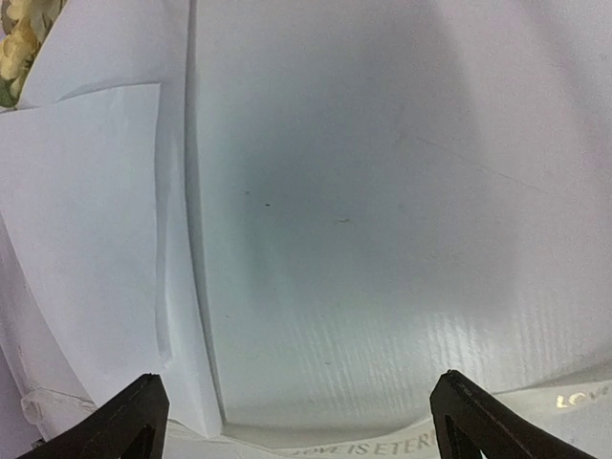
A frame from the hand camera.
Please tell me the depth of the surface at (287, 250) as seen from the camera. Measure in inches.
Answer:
7 inches.
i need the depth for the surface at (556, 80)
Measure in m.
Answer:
0.11 meters.
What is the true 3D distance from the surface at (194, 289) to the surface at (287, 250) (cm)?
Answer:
7 centimeters.
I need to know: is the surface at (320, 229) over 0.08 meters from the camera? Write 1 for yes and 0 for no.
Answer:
1
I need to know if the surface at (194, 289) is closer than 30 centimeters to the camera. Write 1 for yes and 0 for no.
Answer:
1
